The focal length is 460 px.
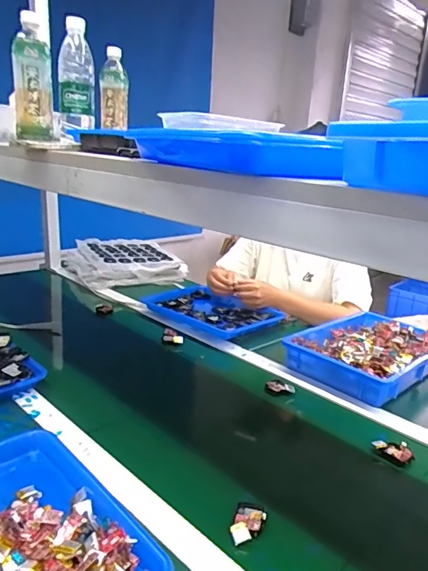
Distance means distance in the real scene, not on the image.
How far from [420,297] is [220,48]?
1.756 metres

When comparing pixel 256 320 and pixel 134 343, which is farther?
pixel 134 343

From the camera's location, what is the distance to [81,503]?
1.786 feet

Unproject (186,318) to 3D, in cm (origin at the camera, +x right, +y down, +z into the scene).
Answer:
(-6.7, 8.3, 112.9)

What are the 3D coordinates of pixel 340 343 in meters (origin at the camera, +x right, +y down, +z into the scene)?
(0.278, 0.129, 0.998)

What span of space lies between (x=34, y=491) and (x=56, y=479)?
98 millimetres

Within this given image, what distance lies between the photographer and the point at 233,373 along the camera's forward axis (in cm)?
110.2

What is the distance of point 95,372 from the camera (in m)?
1.725

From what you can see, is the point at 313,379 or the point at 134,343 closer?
the point at 313,379

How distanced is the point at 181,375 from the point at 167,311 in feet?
2.681

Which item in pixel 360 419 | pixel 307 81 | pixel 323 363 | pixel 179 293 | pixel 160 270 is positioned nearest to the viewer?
pixel 360 419

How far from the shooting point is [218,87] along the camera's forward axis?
238.7cm

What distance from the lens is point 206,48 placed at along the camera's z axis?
7.320ft

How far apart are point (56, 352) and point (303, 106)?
200.2 centimetres

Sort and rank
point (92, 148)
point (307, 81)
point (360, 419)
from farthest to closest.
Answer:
point (307, 81)
point (360, 419)
point (92, 148)

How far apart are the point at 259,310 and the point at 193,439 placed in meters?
1.152

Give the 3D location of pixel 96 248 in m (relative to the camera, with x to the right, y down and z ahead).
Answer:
(-0.372, -0.115, 1.480)

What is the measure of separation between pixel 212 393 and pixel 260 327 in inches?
40.53

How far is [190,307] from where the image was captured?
1189mm

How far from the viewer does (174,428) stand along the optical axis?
2.064 meters

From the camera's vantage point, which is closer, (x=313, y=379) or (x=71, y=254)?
(x=313, y=379)

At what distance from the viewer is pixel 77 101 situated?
2.744 ft

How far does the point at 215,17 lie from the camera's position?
2.237 metres
